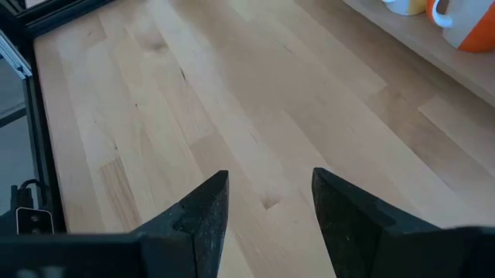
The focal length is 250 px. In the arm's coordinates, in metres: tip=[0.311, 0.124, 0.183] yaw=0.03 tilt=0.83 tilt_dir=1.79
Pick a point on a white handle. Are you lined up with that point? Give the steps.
White handle: pixel (442, 19)
Going straight down, the gripper lands at: (292, 231)
Error right in the picture ≈ 0.187 m
Error up in the picture ≈ 0.213 m
Picture right, in the arm's axes = (cos(yaw), sin(yaw)) = (cos(0.03), sin(0.03)) = (1.000, 0.030)
Picture up, in the arm's axes = (-sin(yaw), cos(yaw)) = (-0.030, 1.000)
Move = error right × picture right + error up × picture up = 0.187 × (1.000, 0.030) + 0.213 × (-0.030, 1.000) = (0.181, 0.219) m
New position = tip + move = (0.311, 0.124) + (0.181, 0.219) = (0.492, 0.343) m
Distance to move = √(0.181² + 0.219²) = 0.284 m
Lined up (within 0.02 m)? 0.284 ≥ 0.02, so no
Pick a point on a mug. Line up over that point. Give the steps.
Mug: pixel (466, 22)
Going straight down, the gripper lands at: (292, 231)
Error right in the picture ≈ 0.205 m
Error up in the picture ≈ 0.200 m
Picture right, in the arm's axes = (cos(yaw), sin(yaw)) = (cos(0.03), sin(0.03)) = (1.000, 0.030)
Picture up, in the arm's axes = (-sin(yaw), cos(yaw)) = (-0.030, 1.000)
Move = error right × picture right + error up × picture up = 0.205 × (1.000, 0.030) + 0.200 × (-0.030, 1.000) = (0.199, 0.206) m
New position = tip + move = (0.311, 0.124) + (0.199, 0.206) = (0.510, 0.330) m
Distance to move = √(0.199² + 0.206²) = 0.286 m
Lined up to begin with (within 0.02 m)? 0.286 ≥ 0.02, so no
